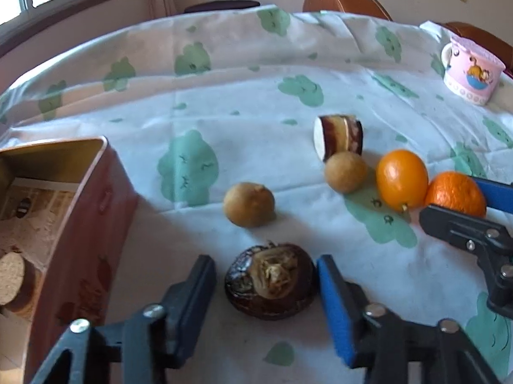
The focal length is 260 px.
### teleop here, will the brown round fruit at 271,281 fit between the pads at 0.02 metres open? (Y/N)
N

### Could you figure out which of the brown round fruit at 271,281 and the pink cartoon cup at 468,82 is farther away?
the pink cartoon cup

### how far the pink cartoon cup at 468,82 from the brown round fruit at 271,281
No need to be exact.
around 40 centimetres

